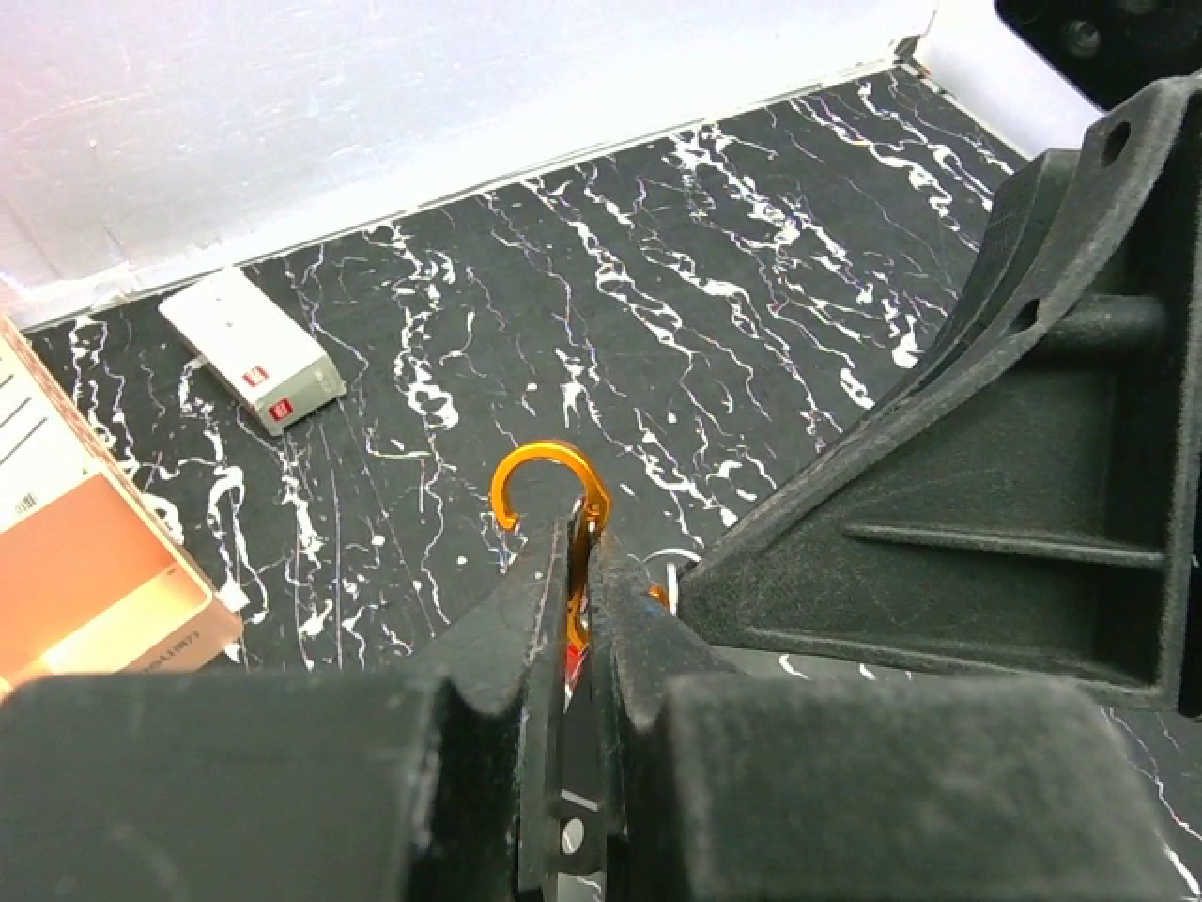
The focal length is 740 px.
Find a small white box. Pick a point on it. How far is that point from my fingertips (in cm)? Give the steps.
Where the fingertips would meet: at (578, 549), depth ~ 14.9 cm
Small white box: at (269, 361), depth ~ 43.3 cm
Forward = object depth - fingertip depth = 43.3 - 14.9 = 28.4 cm
Right of the fingertips ~ -18.6 cm
Down from the fingertips ~ -7.4 cm
Distance = sqrt(forward**2 + right**2 + down**2) = sqrt(28.4**2 + (-18.6)**2 + (-7.4)**2) = 34.7 cm
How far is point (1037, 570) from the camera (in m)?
0.13
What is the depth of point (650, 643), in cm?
8.7
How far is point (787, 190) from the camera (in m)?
0.58
